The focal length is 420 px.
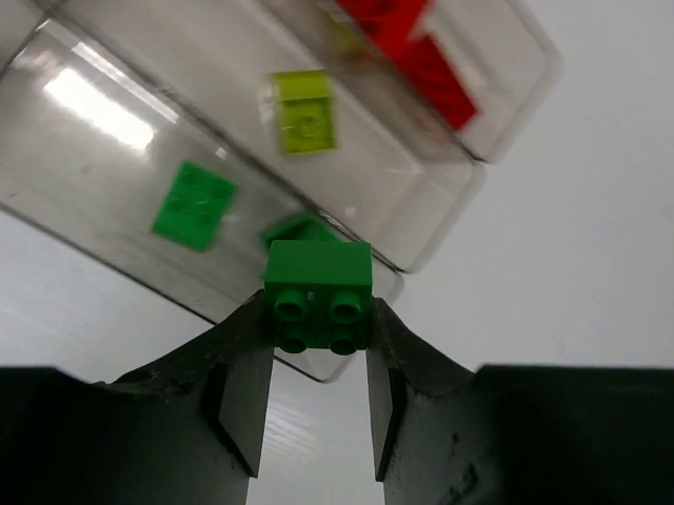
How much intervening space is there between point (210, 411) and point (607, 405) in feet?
0.203

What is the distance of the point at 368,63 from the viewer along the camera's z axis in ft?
0.816

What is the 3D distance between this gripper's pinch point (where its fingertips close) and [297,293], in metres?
0.027

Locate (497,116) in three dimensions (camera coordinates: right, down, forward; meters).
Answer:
(0.121, -0.106, 0.311)

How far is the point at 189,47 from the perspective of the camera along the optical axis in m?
0.227

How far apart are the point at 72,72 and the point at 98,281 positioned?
11.3 cm

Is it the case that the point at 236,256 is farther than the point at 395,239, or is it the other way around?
the point at 395,239

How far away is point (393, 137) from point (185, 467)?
0.254 meters

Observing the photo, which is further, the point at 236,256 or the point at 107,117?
the point at 236,256

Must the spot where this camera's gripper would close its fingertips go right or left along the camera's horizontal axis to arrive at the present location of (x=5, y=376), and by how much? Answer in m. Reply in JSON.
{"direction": "left", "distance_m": 0.021}

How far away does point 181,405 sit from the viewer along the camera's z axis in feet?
0.194

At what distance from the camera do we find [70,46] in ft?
0.685

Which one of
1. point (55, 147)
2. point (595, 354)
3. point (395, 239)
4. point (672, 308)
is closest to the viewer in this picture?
point (55, 147)

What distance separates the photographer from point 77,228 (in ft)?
0.752

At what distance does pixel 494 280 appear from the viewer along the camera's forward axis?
343 mm

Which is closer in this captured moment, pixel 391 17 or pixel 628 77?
pixel 391 17

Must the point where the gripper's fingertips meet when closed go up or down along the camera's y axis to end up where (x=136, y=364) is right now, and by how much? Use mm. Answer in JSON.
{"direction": "down", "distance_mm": 51}

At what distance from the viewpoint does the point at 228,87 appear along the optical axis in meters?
0.238

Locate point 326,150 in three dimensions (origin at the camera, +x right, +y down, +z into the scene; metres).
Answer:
(-0.006, -0.063, 0.245)

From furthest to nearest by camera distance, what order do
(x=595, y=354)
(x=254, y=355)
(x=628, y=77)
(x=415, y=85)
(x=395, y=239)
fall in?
(x=595, y=354), (x=628, y=77), (x=395, y=239), (x=415, y=85), (x=254, y=355)

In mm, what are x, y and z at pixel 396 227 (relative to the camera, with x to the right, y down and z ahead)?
(43, -21, 300)

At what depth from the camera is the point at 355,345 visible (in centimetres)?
13.6

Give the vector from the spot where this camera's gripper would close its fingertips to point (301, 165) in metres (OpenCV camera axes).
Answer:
(-0.016, -0.075, 0.115)

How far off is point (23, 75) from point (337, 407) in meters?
0.282

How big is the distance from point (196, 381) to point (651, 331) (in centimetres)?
51.7

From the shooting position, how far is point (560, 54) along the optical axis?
0.320 meters

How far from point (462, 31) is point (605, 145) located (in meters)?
0.173
